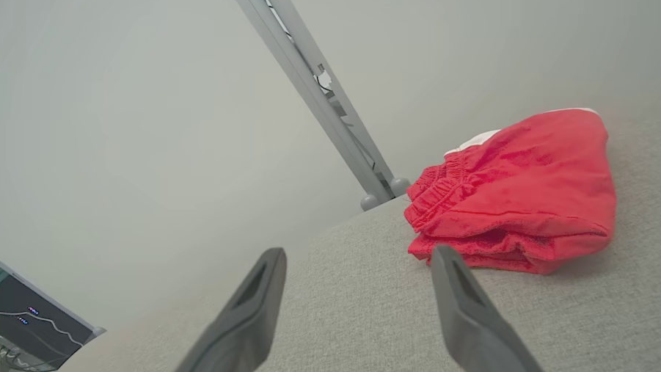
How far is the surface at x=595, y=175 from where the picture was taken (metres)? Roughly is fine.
About 0.22 m

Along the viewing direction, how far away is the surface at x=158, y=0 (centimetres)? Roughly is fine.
About 62 cm

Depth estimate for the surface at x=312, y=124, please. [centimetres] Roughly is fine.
About 70 cm

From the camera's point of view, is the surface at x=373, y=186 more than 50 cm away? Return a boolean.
True

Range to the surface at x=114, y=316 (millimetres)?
About 1076 mm

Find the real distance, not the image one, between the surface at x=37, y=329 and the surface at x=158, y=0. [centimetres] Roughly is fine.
About 142 cm

